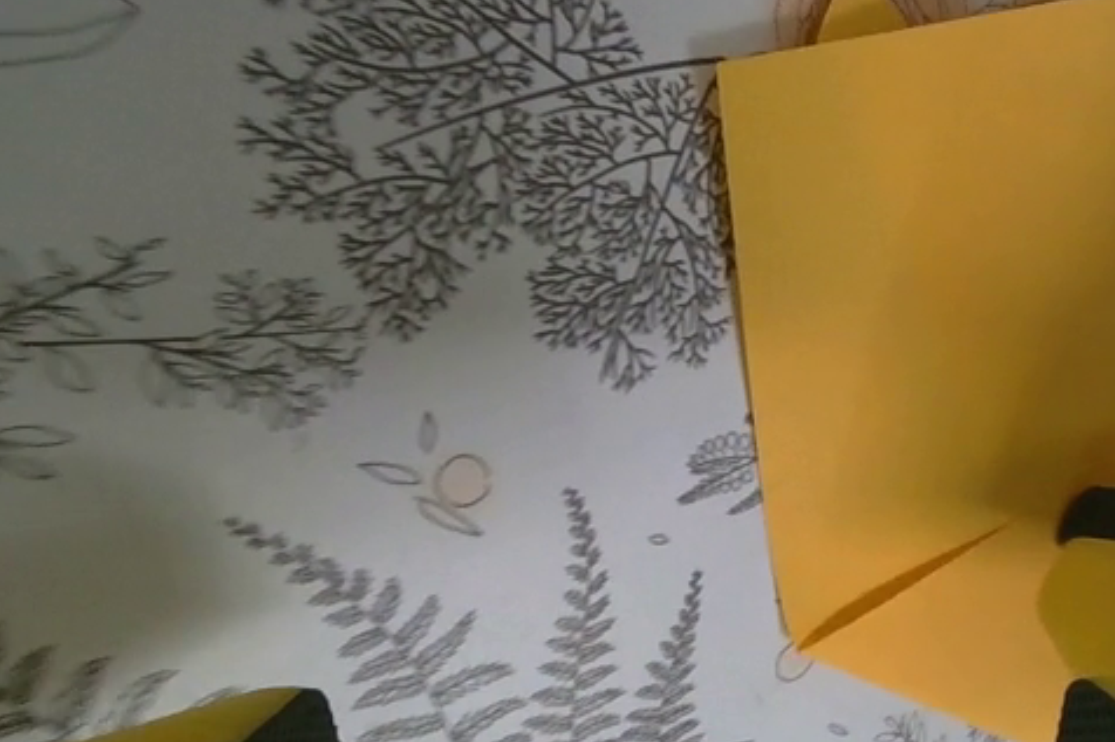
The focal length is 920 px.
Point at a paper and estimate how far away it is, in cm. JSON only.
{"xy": [933, 176], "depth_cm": 15.1}
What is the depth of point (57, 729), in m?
0.10
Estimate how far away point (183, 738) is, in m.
0.08
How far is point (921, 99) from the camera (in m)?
0.15
